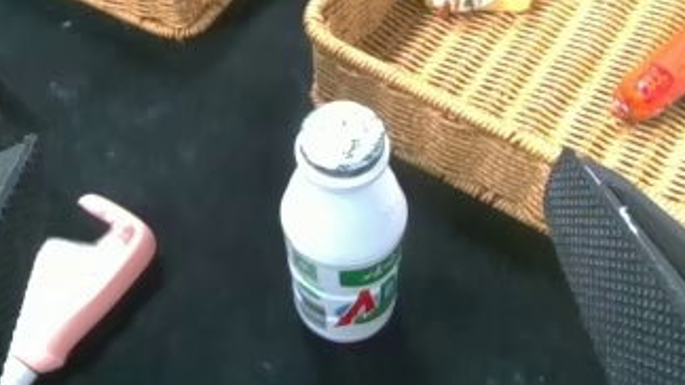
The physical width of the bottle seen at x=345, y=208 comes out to 4.9 cm.
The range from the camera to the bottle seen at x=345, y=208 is 25.6 cm.
